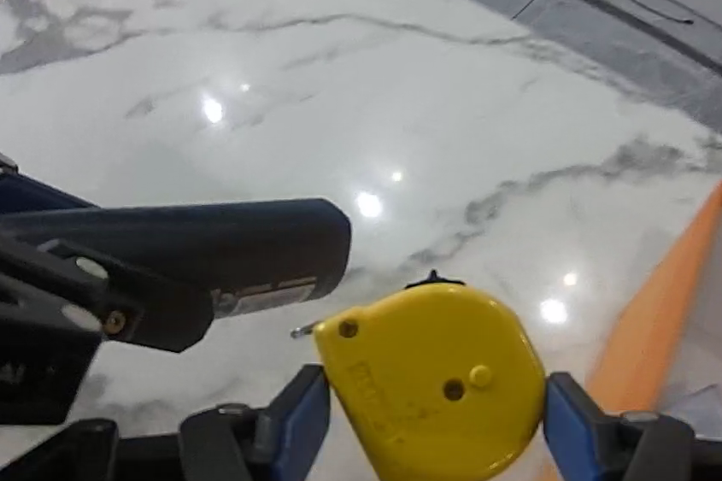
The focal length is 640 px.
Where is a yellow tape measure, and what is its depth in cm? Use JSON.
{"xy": [436, 394], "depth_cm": 13.9}
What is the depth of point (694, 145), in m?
0.493
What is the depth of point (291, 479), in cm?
10.2
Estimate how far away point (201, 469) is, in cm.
7.8
